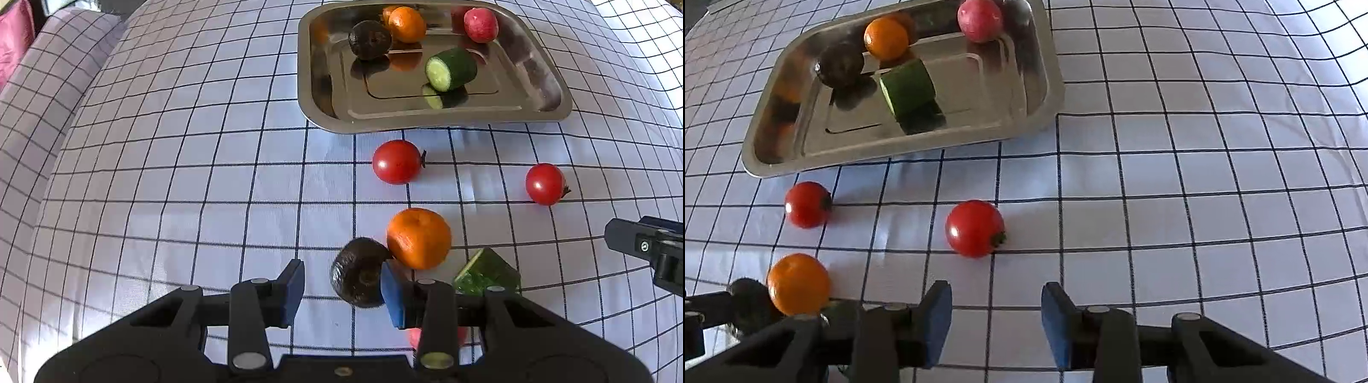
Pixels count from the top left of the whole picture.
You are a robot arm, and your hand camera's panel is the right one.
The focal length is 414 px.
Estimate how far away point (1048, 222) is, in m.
0.256
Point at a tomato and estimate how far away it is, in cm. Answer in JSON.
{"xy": [974, 227], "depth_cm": 23.1}
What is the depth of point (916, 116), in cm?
32.0
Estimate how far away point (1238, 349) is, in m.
0.069
